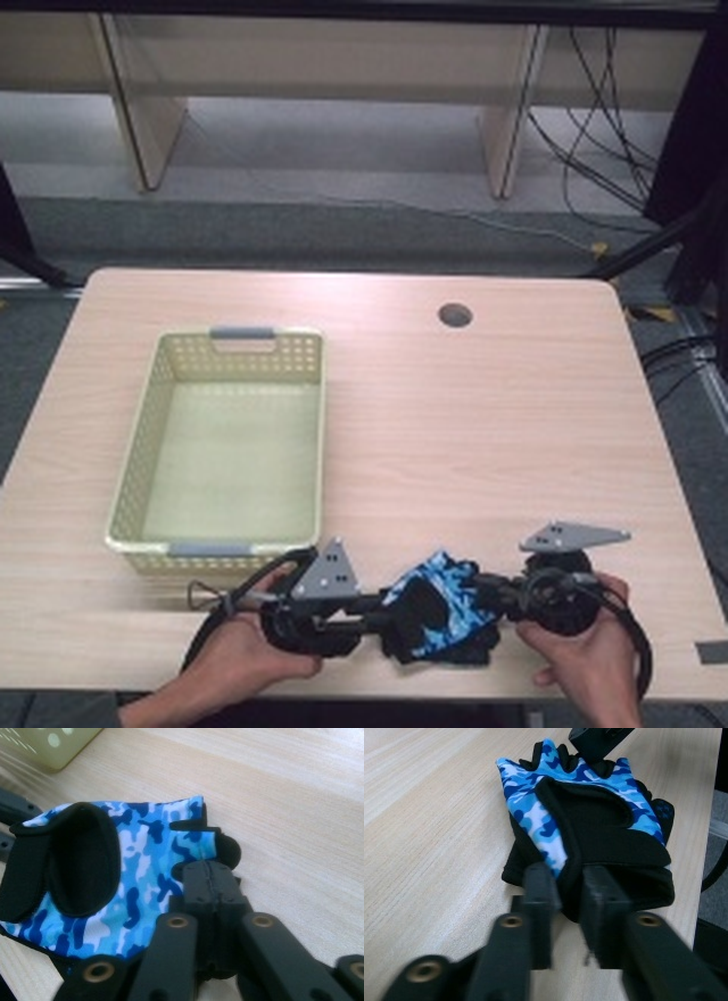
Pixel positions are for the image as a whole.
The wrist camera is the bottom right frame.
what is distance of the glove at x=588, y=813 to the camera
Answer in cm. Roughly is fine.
12 centimeters.
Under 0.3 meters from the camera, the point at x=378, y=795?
Yes.
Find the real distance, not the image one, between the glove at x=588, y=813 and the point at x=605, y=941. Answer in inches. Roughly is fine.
3 inches.
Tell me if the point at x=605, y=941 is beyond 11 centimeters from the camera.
No.
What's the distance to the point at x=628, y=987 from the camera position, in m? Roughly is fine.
0.07 meters.
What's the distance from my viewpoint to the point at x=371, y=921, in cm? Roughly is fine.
11 centimeters.
